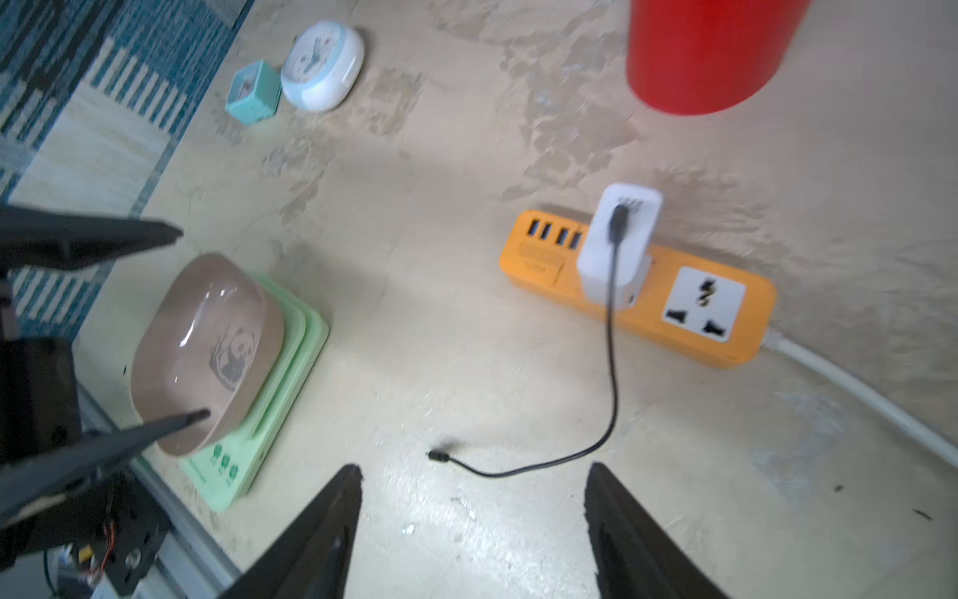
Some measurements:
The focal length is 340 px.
1. I want to touch the white adapter located at <643, 200>. How should I move, in my own frame? Tell me briefly.
Move 8.7 centimeters right, 5.1 centimeters up and 11.5 centimeters forward.
2. I need to center on the orange power strip located at <537, 260>. Shift left or right? Tell me briefly.
Going by the photo, right.
3. What distance separates the orange power strip located at <537, 260> from the camera? Tell me briefly.
Depth: 24.1 centimeters.
